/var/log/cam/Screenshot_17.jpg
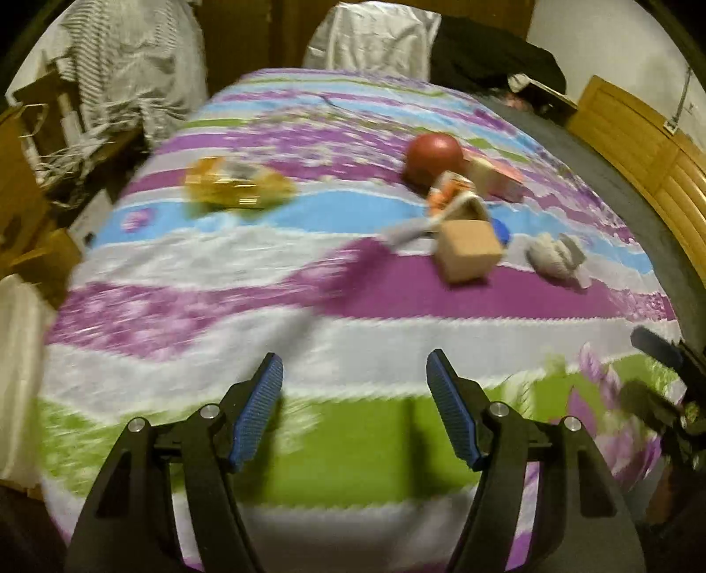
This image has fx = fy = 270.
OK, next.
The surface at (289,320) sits 13.7 centimeters from the camera.
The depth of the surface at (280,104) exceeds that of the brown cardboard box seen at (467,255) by 26.5 centimeters.
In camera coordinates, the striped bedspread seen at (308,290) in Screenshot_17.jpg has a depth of 15.0 centimeters.
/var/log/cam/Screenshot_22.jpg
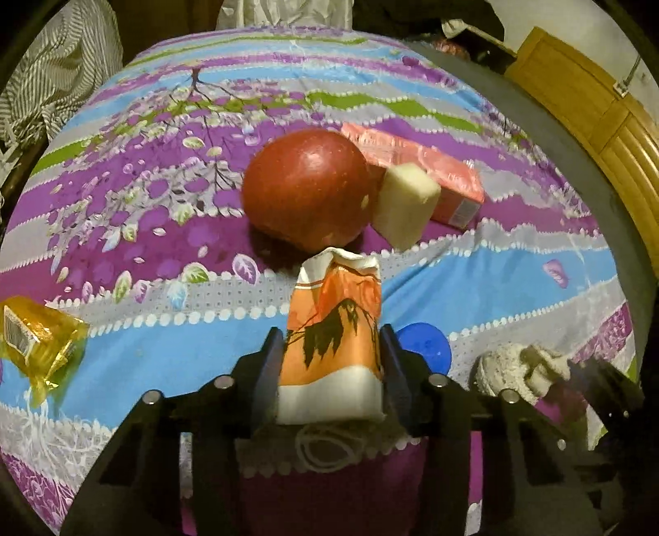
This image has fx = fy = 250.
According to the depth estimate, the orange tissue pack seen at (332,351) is 9.3 centimeters from the camera.
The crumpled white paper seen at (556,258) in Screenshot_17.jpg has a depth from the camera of 21.2 centimeters.
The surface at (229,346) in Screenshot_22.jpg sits 11.8 centimeters from the camera.
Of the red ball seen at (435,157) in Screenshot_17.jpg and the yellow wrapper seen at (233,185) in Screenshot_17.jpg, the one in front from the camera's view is the yellow wrapper.
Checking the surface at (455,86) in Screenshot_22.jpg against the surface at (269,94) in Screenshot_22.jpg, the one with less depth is the surface at (269,94) in Screenshot_22.jpg.
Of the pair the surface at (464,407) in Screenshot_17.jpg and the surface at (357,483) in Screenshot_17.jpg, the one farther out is the surface at (357,483) in Screenshot_17.jpg.
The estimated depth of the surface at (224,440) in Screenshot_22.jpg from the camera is 5.1 centimeters.
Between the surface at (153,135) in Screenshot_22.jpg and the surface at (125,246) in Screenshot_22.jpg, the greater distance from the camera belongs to the surface at (153,135) in Screenshot_22.jpg.
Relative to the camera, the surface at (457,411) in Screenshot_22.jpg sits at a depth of 6.0 centimeters.
